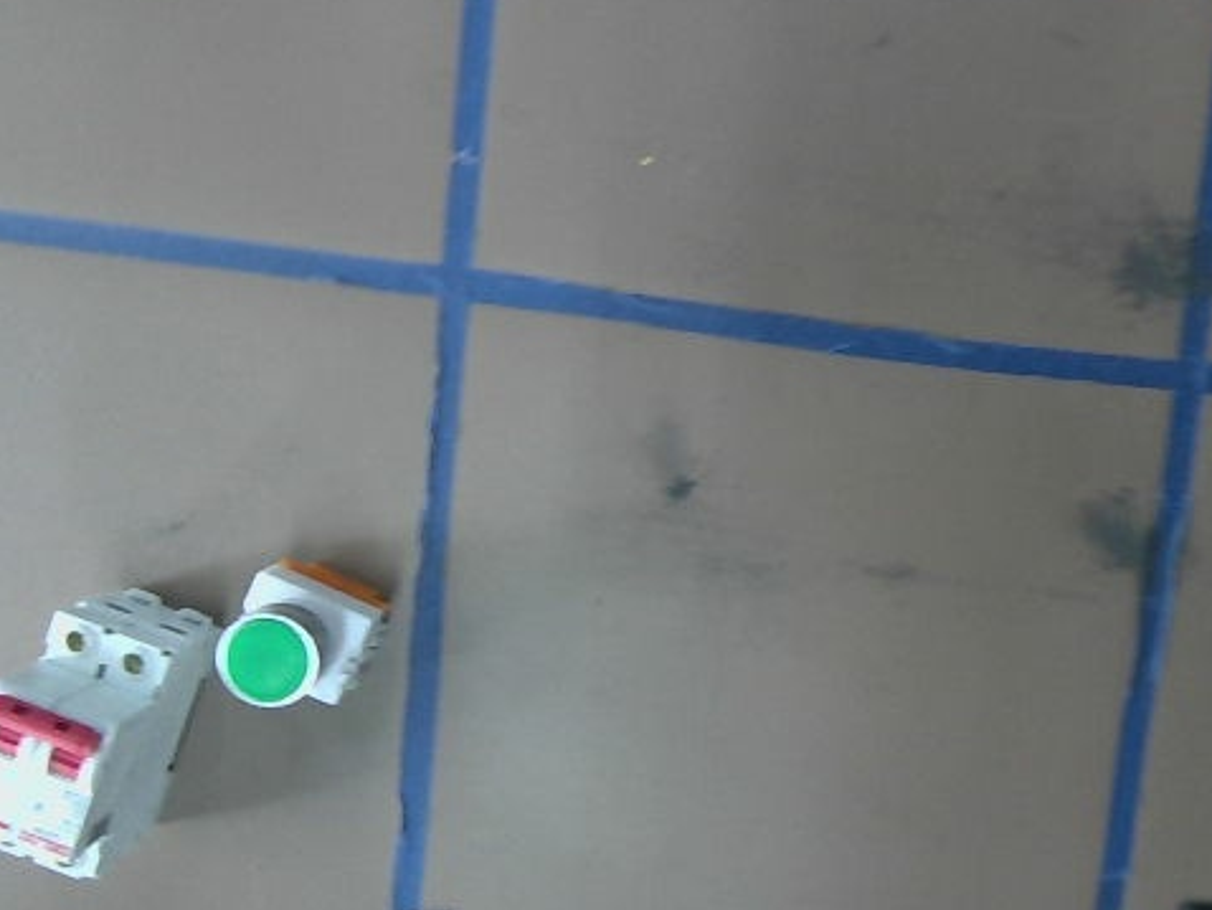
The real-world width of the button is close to 3.0 cm.
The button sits 36.5 cm from the camera.
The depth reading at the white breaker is 34.4 cm.
